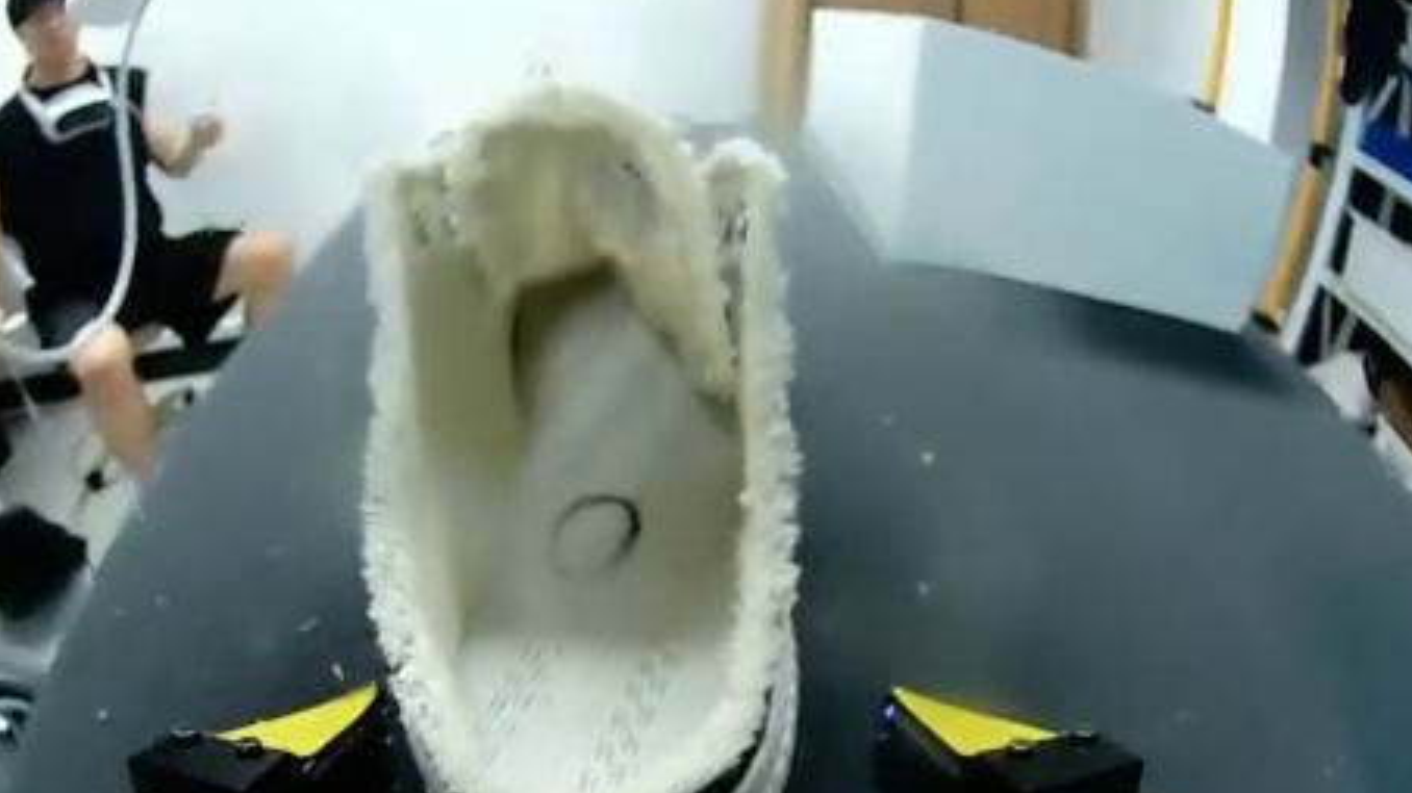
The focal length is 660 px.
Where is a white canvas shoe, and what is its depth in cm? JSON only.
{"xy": [582, 472], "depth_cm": 18.4}
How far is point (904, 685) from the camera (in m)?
0.145
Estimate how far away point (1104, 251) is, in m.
0.311
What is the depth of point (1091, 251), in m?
0.313
